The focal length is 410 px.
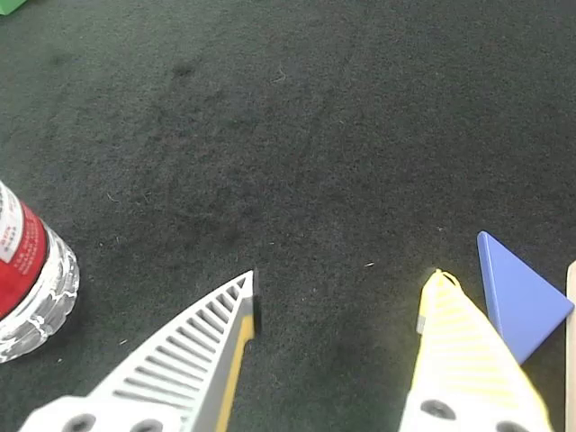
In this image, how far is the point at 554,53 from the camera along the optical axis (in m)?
0.27

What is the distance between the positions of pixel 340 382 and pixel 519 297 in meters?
0.08

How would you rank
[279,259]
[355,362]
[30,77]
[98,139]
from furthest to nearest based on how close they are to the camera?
[30,77] → [98,139] → [279,259] → [355,362]

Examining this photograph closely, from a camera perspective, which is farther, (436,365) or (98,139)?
(98,139)

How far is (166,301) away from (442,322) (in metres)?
0.12

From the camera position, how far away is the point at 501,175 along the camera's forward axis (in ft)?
0.71

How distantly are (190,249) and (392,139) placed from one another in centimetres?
12.9

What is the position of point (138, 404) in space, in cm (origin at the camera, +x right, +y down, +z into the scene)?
(-2.9, 3.6, 7.8)

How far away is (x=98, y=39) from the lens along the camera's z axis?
0.962ft

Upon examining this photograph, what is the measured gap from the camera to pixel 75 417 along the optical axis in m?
0.07

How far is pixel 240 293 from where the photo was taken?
120mm

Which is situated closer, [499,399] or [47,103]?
[499,399]

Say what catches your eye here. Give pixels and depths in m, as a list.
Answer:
- bottle [27,271]: 0.149 m

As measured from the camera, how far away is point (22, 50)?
287 millimetres

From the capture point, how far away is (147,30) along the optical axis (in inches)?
11.72

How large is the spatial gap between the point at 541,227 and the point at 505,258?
35 mm

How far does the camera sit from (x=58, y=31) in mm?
299

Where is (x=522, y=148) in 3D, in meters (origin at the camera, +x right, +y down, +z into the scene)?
(0.130, -0.038, 0.227)
